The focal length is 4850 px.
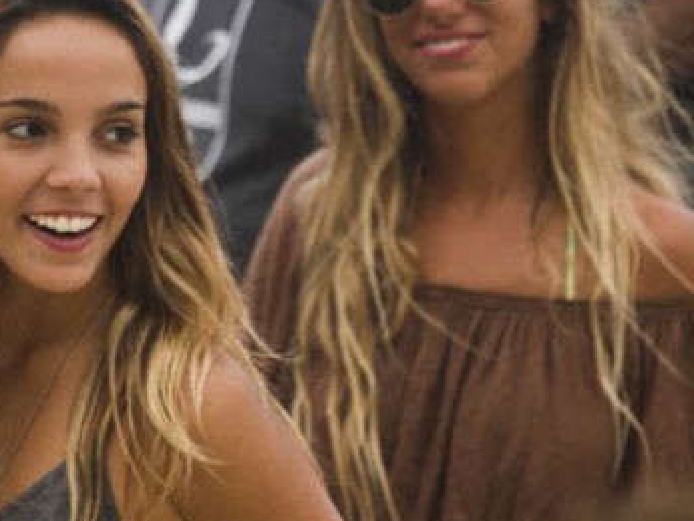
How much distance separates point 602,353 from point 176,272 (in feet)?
3.99

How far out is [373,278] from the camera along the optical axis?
6.76 metres

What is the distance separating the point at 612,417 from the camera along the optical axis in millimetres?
6526

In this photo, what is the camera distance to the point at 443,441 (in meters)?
6.60

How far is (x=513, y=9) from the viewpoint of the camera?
6955mm

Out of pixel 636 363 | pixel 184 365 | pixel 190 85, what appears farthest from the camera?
pixel 190 85

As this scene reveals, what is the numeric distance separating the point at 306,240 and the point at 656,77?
2.93 ft

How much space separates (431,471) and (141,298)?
1182mm

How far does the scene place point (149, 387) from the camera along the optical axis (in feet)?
16.8

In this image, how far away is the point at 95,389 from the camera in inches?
208

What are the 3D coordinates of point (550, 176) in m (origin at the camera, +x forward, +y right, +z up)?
(7.00, 0.29, 0.12)

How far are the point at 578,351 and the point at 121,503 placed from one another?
1614 mm

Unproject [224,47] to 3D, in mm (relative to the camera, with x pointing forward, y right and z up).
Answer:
(8496, -215, 374)

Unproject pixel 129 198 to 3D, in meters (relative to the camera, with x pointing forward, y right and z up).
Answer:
(5.34, -0.24, 0.07)

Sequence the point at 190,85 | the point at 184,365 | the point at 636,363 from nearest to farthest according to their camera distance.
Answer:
the point at 184,365 < the point at 636,363 < the point at 190,85

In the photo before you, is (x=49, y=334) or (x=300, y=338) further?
(x=300, y=338)

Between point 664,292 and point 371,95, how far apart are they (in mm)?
727

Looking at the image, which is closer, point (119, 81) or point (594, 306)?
point (119, 81)

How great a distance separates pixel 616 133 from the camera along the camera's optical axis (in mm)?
7118

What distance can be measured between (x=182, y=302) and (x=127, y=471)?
34 cm

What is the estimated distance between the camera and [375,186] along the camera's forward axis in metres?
7.05

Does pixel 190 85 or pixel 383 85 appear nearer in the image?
pixel 383 85

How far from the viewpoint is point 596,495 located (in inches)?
255
